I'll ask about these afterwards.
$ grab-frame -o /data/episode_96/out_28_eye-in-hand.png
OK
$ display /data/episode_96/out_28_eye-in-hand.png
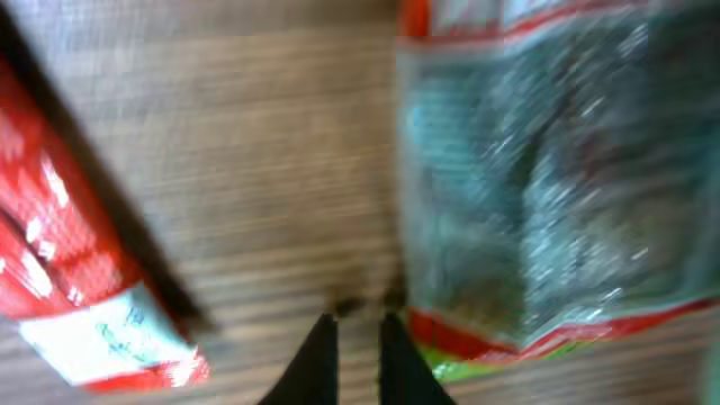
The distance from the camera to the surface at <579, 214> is 83 millimetres.
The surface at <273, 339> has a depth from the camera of 103 millimetres.
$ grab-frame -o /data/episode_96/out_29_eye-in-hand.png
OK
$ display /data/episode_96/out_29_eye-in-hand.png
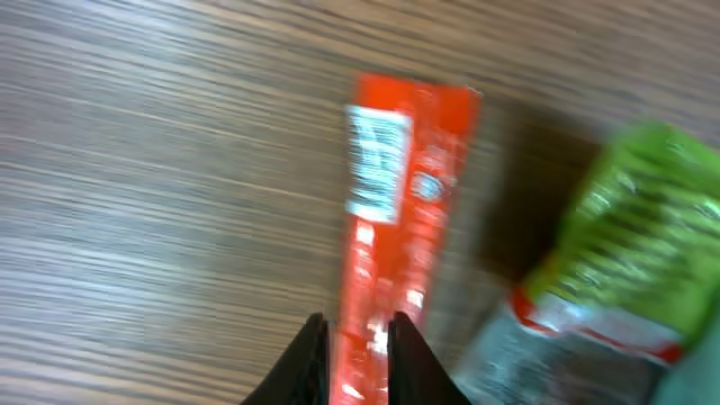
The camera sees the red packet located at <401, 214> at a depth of 109 millimetres.
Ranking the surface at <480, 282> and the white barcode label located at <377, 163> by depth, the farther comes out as the surface at <480, 282>.
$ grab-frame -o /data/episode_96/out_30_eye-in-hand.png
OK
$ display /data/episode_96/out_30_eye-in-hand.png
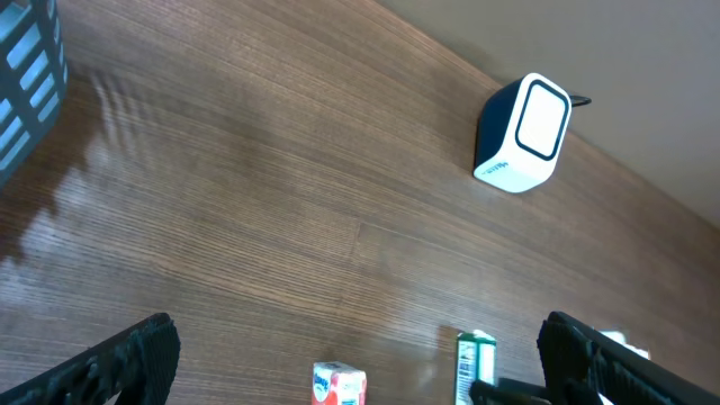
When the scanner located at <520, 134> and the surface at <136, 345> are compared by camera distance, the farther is the scanner located at <520, 134>.
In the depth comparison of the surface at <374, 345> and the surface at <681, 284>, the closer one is the surface at <374, 345>.
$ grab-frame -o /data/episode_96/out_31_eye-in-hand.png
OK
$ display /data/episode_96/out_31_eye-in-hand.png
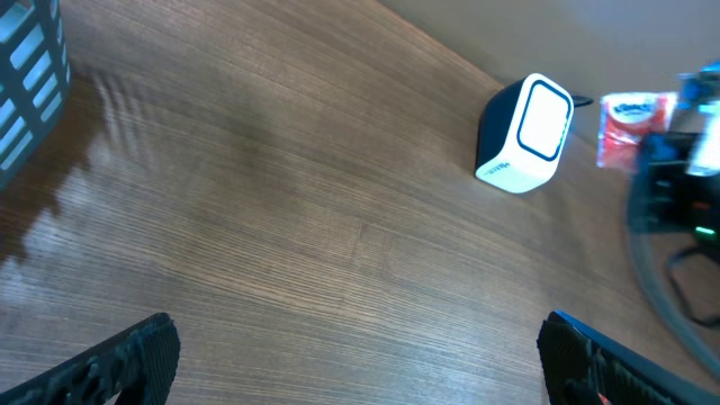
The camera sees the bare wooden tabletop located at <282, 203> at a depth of 340 millimetres.
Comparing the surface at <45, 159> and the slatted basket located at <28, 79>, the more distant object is the surface at <45, 159>.
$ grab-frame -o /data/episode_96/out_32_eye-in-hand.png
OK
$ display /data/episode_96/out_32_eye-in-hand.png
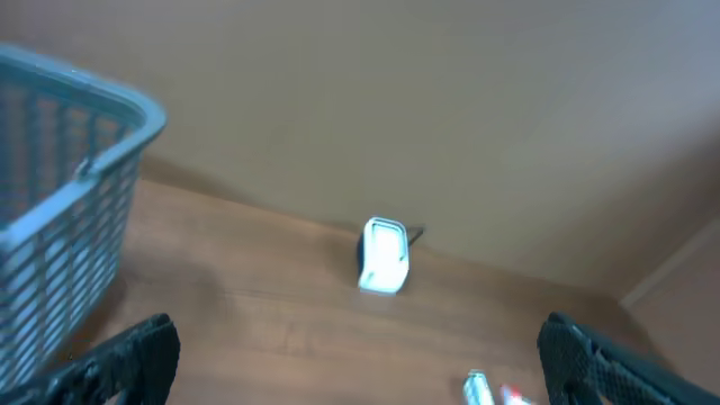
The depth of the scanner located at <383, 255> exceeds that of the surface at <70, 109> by 281 millimetres.
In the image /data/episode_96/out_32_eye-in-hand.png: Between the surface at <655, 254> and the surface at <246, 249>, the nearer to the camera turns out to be the surface at <246, 249>.
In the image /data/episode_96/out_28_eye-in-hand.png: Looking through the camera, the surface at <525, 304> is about 88 millimetres away.
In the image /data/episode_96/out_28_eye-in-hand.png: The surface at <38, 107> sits 67 millimetres from the camera.
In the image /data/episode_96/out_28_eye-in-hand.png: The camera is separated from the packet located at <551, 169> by 77 millimetres.
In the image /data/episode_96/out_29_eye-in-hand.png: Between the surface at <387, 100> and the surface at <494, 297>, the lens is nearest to the surface at <387, 100>.
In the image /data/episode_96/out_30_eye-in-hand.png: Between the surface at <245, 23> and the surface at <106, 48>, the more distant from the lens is the surface at <245, 23>.
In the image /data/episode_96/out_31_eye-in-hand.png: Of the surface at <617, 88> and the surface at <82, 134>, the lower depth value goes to the surface at <82, 134>.
